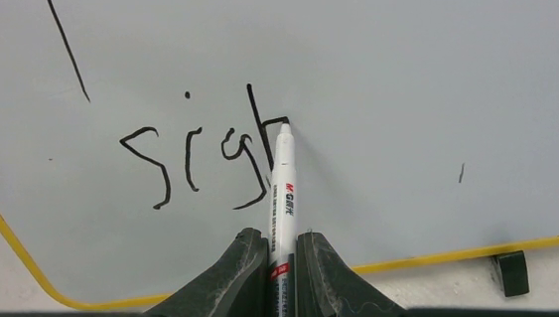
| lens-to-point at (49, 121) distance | 20.6 cm |
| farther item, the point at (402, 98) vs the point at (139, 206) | The point at (139, 206) |
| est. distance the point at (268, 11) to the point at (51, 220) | 16.1 cm |
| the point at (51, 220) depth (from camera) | 23.4 cm |
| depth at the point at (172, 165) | 21.5 cm |
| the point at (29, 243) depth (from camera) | 24.2 cm |
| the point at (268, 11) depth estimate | 17.7 cm |
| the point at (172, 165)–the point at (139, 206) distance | 3.2 cm |
